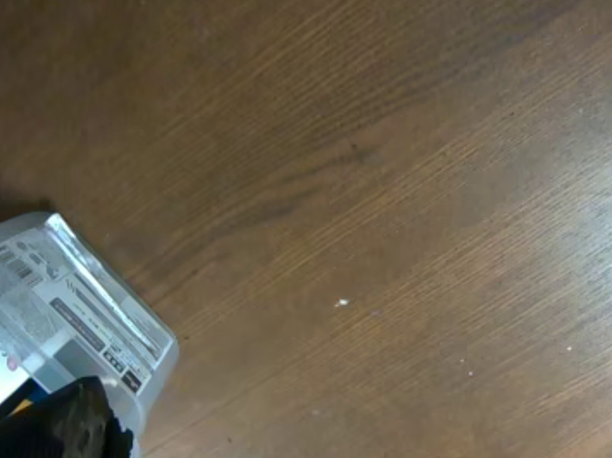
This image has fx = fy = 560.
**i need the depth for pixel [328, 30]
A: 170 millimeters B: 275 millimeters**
B

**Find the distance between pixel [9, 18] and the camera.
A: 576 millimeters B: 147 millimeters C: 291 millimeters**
C

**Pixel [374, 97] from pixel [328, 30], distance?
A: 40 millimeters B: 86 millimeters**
A

